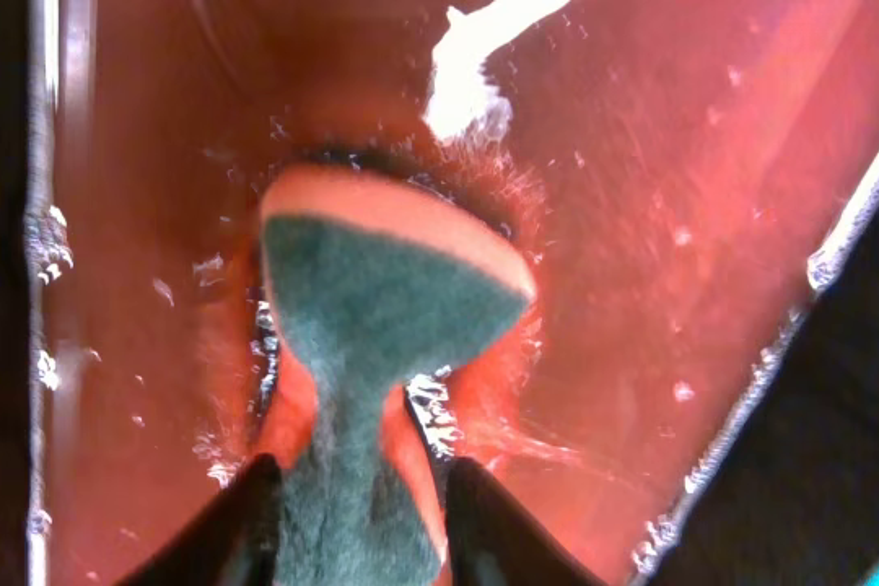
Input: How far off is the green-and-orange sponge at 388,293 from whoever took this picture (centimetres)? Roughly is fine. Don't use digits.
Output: Nine centimetres.
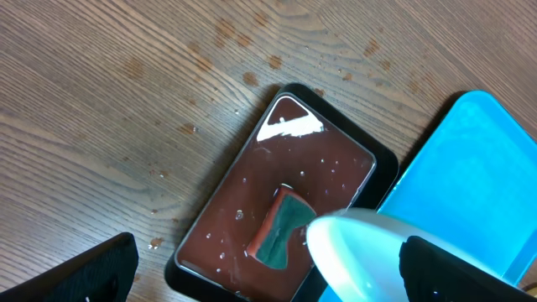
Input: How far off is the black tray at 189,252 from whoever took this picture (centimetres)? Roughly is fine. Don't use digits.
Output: Thirty-three centimetres.
